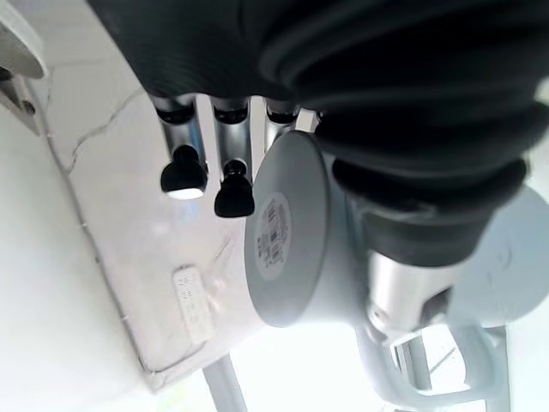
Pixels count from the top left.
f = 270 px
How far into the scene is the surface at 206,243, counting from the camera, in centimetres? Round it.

70

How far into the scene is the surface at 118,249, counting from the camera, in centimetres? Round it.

61

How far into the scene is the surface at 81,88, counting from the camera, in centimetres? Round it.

57

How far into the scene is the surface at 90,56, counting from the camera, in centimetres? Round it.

57

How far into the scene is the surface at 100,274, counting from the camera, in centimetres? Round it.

51

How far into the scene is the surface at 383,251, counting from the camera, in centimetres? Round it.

7

